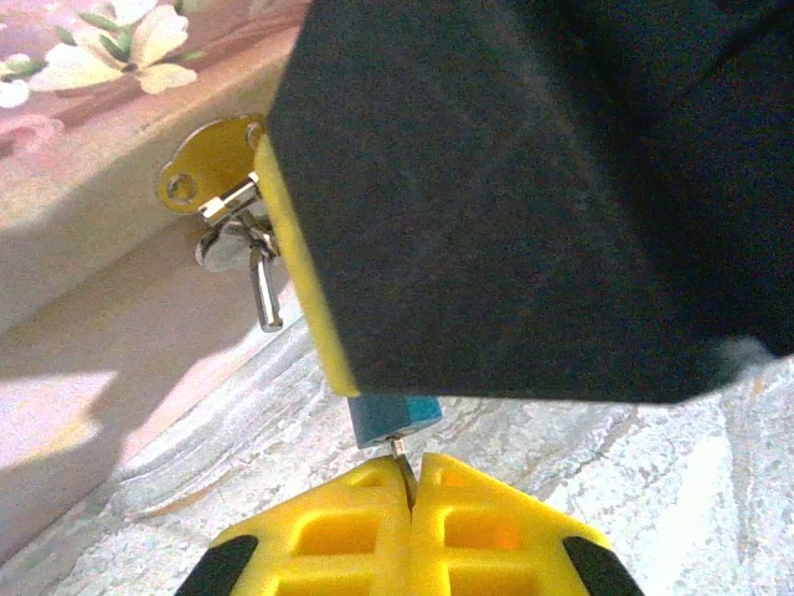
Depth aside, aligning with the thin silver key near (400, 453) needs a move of 0.1in to the left and 0.3in up.
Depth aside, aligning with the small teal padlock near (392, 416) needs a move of 0.1in to the left and 0.7in up.
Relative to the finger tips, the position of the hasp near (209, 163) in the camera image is higher.
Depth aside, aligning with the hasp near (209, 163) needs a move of 1.4in to the left and 2.2in up.
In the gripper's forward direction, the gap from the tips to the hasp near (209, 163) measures 0.6in.
